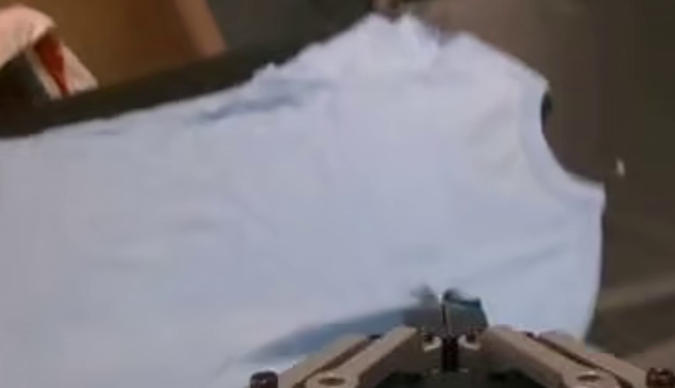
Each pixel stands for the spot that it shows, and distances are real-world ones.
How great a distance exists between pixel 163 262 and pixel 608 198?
302mm

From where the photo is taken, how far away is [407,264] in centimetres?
36.4

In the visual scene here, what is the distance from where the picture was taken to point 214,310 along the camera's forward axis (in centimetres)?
38.6

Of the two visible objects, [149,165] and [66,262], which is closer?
[66,262]

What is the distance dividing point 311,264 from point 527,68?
26.5 centimetres

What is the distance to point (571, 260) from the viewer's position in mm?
326

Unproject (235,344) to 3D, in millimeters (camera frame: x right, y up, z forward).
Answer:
(-57, -86, 357)

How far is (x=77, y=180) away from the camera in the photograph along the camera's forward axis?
574 mm

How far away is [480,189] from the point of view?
397 mm

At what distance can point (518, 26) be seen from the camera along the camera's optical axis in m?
0.571

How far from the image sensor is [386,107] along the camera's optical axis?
0.513 metres

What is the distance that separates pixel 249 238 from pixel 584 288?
227 mm

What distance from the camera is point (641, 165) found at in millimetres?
371

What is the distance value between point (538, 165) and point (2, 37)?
1152 millimetres

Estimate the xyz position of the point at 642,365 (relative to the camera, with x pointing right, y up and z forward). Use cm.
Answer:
(14.3, -8.0, 26.8)

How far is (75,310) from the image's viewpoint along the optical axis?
0.427 m

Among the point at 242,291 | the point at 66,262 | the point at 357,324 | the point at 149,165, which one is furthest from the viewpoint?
the point at 149,165

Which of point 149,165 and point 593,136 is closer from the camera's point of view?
point 593,136

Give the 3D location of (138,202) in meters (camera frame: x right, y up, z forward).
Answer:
(-0.160, -0.006, 0.514)

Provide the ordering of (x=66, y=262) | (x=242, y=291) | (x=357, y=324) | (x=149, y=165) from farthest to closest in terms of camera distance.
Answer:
(x=149, y=165)
(x=66, y=262)
(x=242, y=291)
(x=357, y=324)

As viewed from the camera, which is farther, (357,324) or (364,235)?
(364,235)

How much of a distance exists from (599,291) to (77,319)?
0.328 metres

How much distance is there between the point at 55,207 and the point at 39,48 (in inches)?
37.62
